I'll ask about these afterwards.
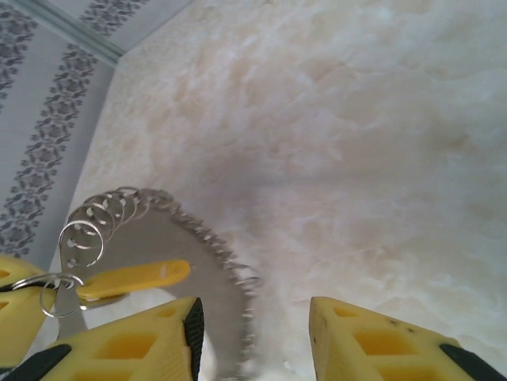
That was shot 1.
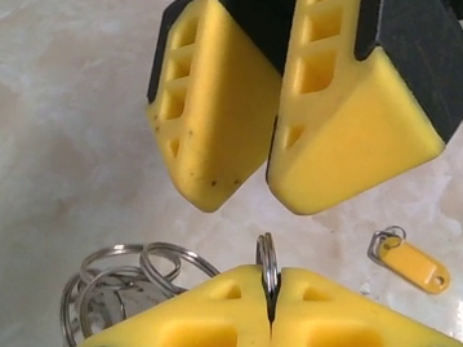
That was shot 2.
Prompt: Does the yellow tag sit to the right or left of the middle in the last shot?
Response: Right.

